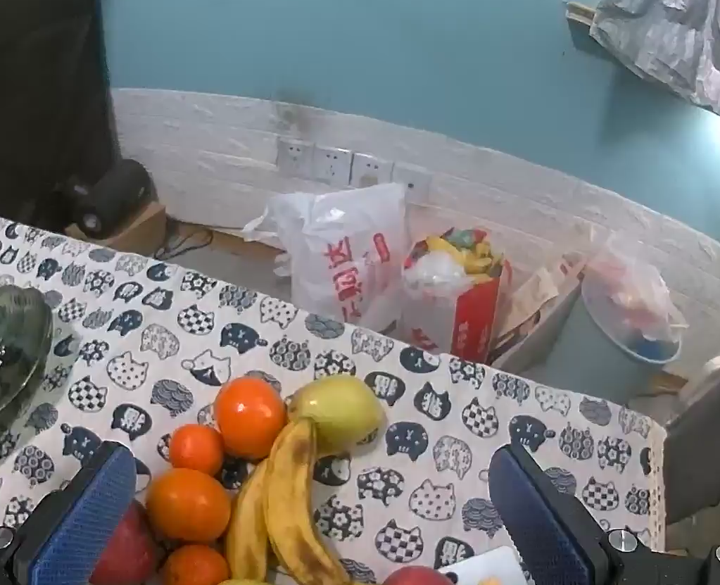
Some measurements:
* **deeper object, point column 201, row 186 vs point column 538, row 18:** Point column 201, row 186.
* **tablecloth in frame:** Yes.
